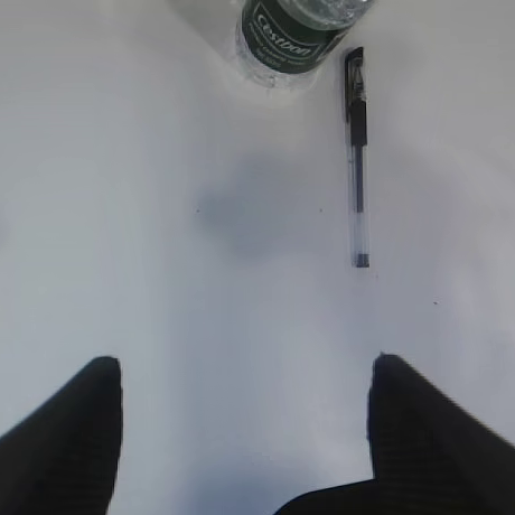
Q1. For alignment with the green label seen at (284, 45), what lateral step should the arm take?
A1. 0.9in to the right

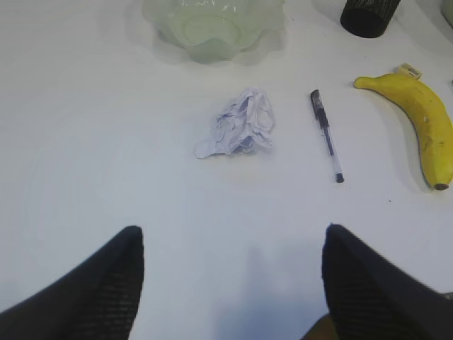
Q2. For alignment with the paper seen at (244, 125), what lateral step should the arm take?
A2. 0.7in to the right

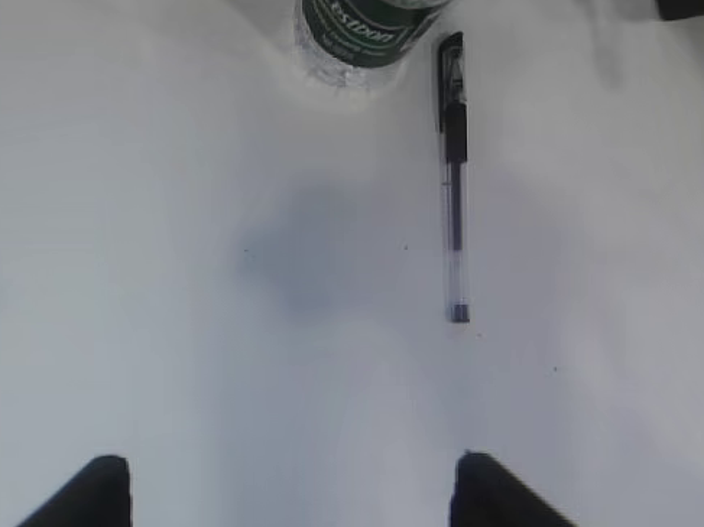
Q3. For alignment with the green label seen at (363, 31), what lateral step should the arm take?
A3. 1.3in to the right

